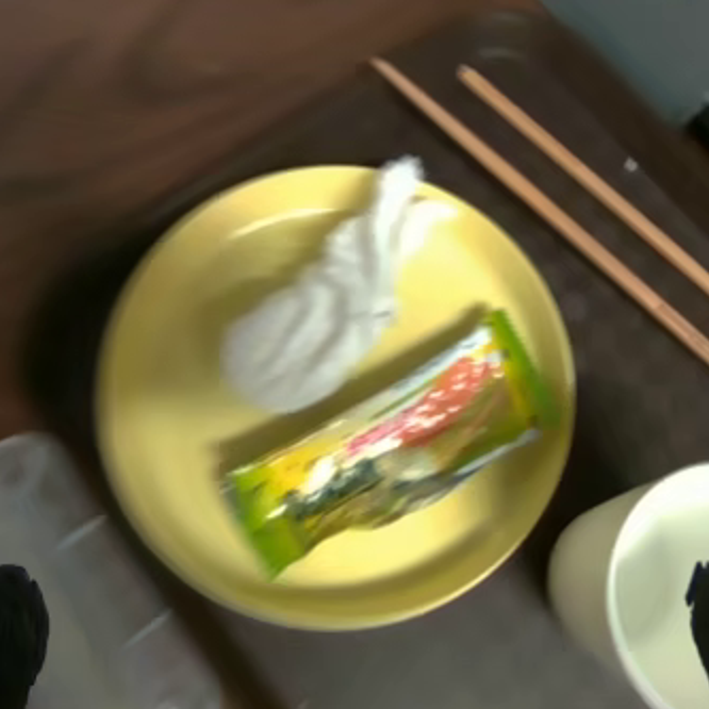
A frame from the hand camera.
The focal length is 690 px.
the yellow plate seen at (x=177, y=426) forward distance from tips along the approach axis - 17 centimeters
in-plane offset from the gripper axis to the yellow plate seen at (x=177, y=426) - left 7 centimeters, down 8 centimeters
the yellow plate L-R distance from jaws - left 7 centimeters
